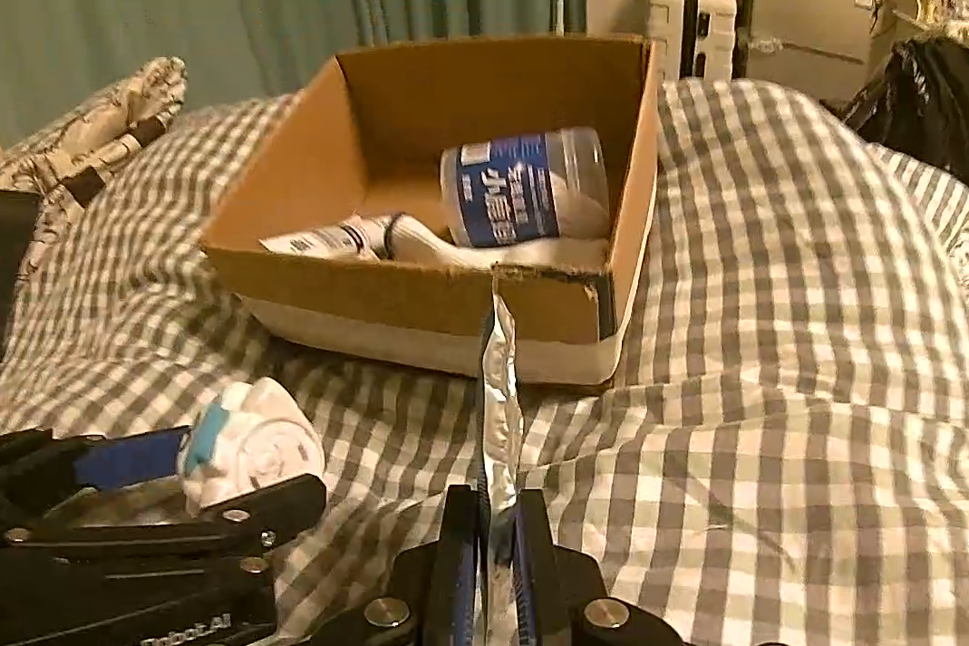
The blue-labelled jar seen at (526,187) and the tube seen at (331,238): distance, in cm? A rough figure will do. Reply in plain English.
The straight-line distance between the blue-labelled jar seen at (526,187) and the tube seen at (331,238) is 12 centimetres.
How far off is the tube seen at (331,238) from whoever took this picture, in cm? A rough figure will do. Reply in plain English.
The estimated depth of the tube seen at (331,238) from the camera is 31 centimetres.
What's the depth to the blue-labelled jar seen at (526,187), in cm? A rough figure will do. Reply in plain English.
The blue-labelled jar seen at (526,187) is at a depth of 28 centimetres.
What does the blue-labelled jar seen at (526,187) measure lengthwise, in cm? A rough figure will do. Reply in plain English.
Tip to tip, the blue-labelled jar seen at (526,187) measures about 9 centimetres.
